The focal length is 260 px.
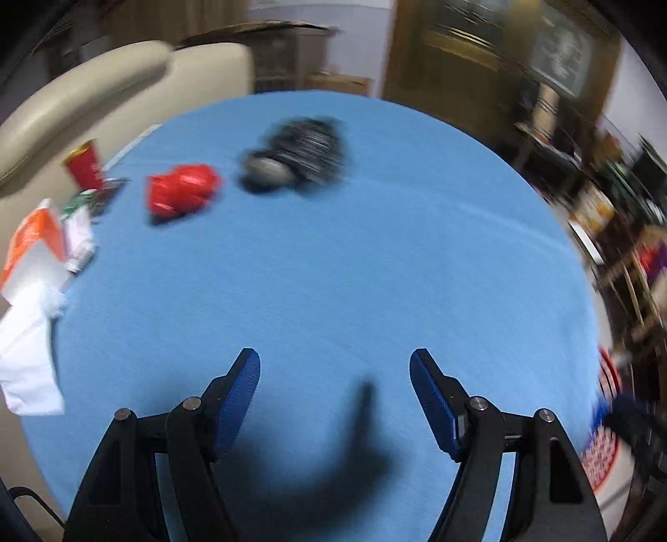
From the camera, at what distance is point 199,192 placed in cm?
20.9

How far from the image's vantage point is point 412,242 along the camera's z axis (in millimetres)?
225

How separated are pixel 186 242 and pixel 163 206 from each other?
0.045m

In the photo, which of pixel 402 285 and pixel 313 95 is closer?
pixel 402 285

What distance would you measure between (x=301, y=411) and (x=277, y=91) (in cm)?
213.7

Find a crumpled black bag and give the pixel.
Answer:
(296, 156)

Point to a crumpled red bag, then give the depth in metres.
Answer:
[181,189], 0.198 metres

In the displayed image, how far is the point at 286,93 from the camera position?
0.499 meters

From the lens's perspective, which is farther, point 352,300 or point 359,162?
point 359,162

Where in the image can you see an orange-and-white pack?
(36, 246)

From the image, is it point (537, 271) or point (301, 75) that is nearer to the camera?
point (537, 271)

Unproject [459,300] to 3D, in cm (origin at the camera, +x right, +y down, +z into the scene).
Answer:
(10.5, 1.2, 19.5)

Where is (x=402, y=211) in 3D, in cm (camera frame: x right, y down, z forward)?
(7.1, -7.8, 25.0)

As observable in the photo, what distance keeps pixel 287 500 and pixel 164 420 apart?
0.095 m

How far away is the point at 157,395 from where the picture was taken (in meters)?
0.134

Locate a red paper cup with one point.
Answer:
[86,164]

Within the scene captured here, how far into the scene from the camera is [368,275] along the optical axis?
7.93 inches

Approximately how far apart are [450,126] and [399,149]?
0.261 m

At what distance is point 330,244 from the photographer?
0.216 metres

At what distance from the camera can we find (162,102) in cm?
38.7

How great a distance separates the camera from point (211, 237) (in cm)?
21.3
